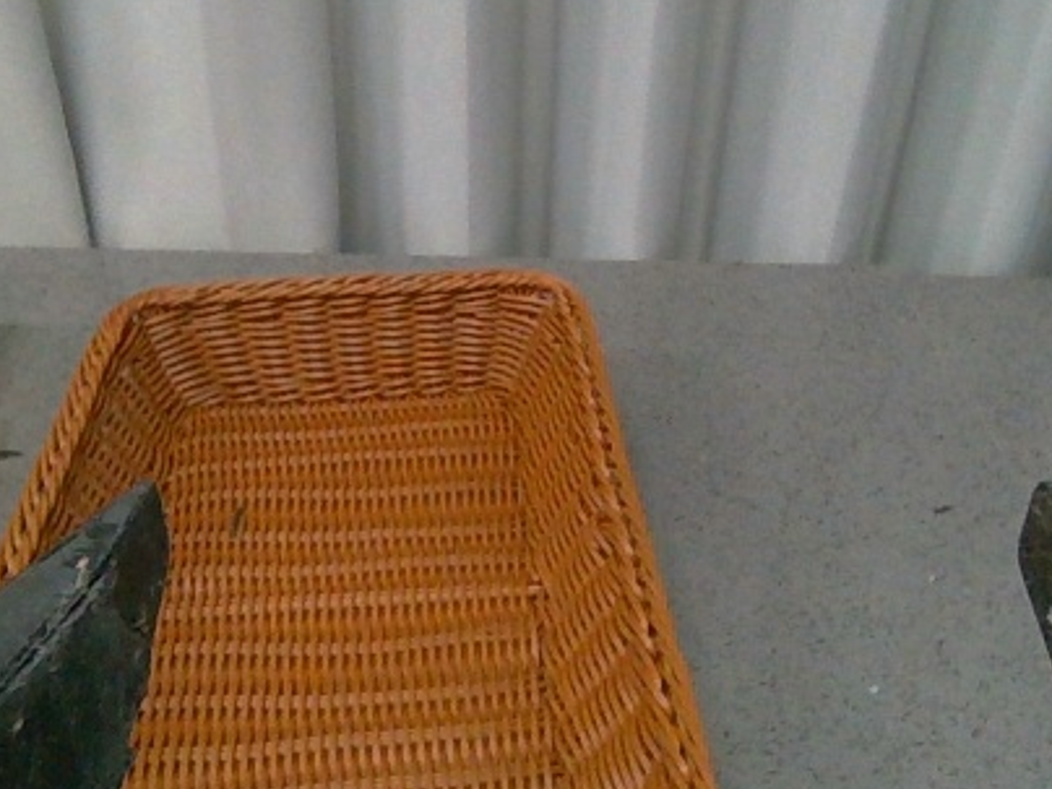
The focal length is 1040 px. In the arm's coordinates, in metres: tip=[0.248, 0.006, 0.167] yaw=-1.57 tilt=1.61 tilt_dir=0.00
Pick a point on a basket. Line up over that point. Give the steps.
Basket: at (420, 680)
Going straight down, the gripper lands: below the image
Gap right in the image ≈ -0.039 m
Gap up in the image ≈ 0.200 m
Image right, in the arm's axes = (cos(yaw), sin(yaw)) = (cos(-1.57), sin(-1.57)) = (0.001, -1.000)
Image up, in the arm's axes = (-sin(yaw), cos(yaw)) = (1.000, 0.001)
Move = gap right × image right + gap up × image up = -0.039 × (0.001, -1.000) + 0.200 × (1.000, 0.001) = (0.200, 0.039) m
Target = tip + move = (0.248, 0.006) + (0.200, 0.039) = (0.448, 0.045) m
Distance to move = √(0.200² + 0.039²) = 0.204 m
Lined up before the move (within 0.02 m)? 0.204 ≥ 0.02, so no
